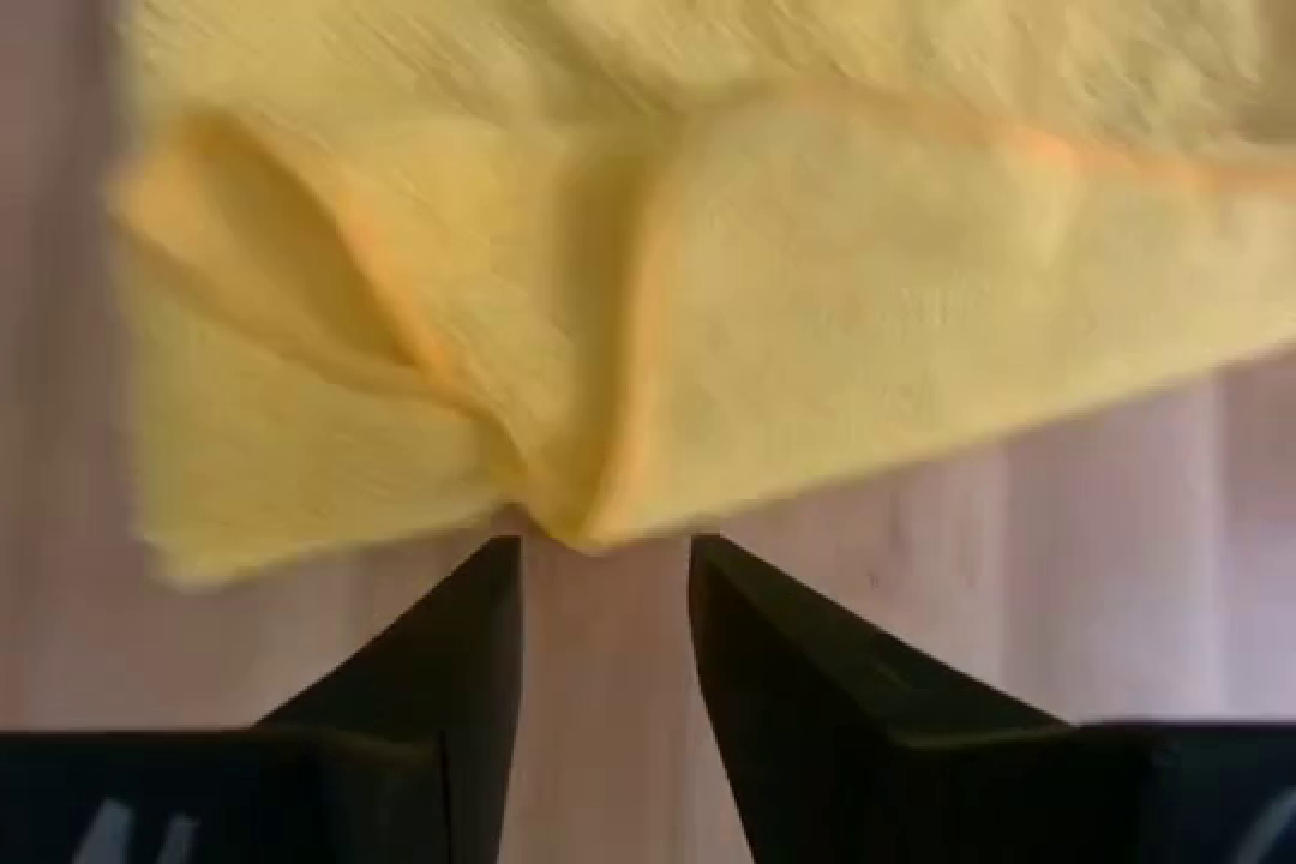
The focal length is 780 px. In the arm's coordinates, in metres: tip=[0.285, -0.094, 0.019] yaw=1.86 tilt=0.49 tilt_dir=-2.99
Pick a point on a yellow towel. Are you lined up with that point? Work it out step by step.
Yellow towel: pixel (615, 262)
Spot straight below the gripper: (590, 557)
Gap right in the picture ≈ 0.004 m
Gap up in the picture ≈ 0.053 m
Picture right, in the arm's axes = (cos(yaw), sin(yaw)) = (cos(1.86), sin(1.86)) = (-0.285, 0.958)
Picture up, in the arm's axes = (-sin(yaw), cos(yaw)) = (-0.958, -0.285)
Move = gap right * picture right + gap up * picture up = 0.004 * (-0.285, 0.958) + 0.053 * (-0.958, -0.285) = (-0.052, -0.011) m
Target = tip + move = (0.285, -0.094) + (-0.052, -0.011) = (0.233, -0.105) m
Distance to move = sqrt((-0.052)^2 + (-0.011)^2) = 0.053 m
Lined up (within 0.02 m)? 0.053 >= 0.02, so no
